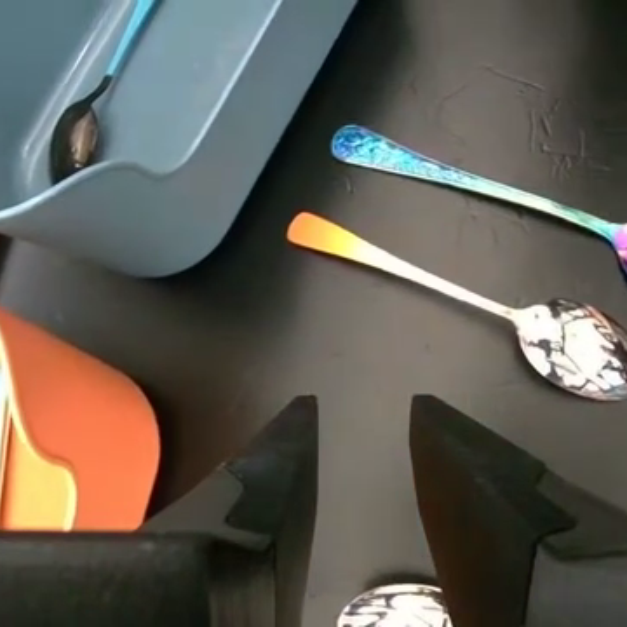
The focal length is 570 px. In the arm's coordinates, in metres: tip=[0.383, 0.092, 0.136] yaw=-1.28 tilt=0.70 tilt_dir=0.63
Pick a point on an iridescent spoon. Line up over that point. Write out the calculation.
Iridescent spoon: at (608, 230)
Spot straight below the gripper: (425, 461)
Gap right in the picture ~ 0.083 m
Gap up in the picture ~ 0.093 m
Picture right, in the arm's axes = (cos(yaw), sin(yaw)) = (cos(-1.28), sin(-1.28)) = (0.287, -0.958)
Picture up, in the arm's axes = (-sin(yaw), cos(yaw)) = (0.958, 0.287)
Move = gap right * picture right + gap up * picture up = 0.083 * (0.287, -0.958) + 0.093 * (0.958, 0.287) = (0.113, -0.053) m
New position = tip + move = (0.383, 0.092) + (0.113, -0.053) = (0.496, 0.039) m
Distance to move = sqrt(0.113**2 + (-0.053)**2) = 0.125 m
Lined up to begin with (within 0.02 m)? 0.125 >= 0.02, so no
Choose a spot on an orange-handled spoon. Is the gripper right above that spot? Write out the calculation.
Orange-handled spoon: at (479, 300)
Spot straight below the gripper: (425, 461)
Gap right in the picture ~ 0.027 m
Gap up in the picture ~ 0.067 m
Picture right, in the arm's axes = (cos(yaw), sin(yaw)) = (cos(-1.28), sin(-1.28)) = (0.287, -0.958)
Picture up, in the arm's axes = (-sin(yaw), cos(yaw)) = (0.958, 0.287)
Move = gap right * picture right + gap up * picture up = 0.027 * (0.287, -0.958) + 0.067 * (0.958, 0.287) = (0.072, -0.007) m
New position = tip + move = (0.383, 0.092) + (0.072, -0.007) = (0.455, 0.085) m
Distance to move = sqrt(0.072**2 + (-0.007)**2) = 0.072 m
Lined up (within 0.02 m)? 0.072 >= 0.02, so no
